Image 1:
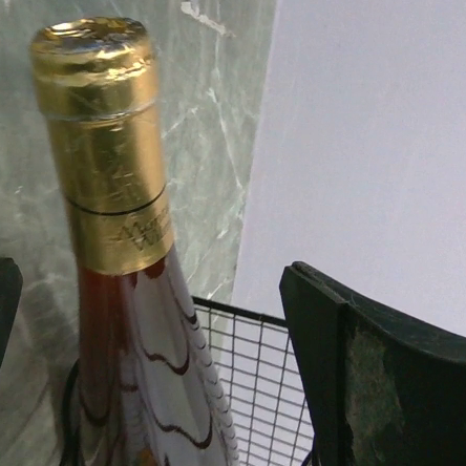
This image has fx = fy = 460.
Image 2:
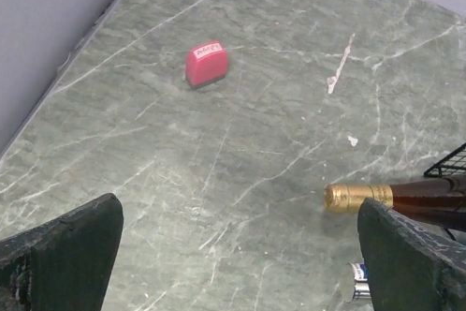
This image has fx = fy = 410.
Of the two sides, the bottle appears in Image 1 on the left.
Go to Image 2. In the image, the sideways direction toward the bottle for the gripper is right.
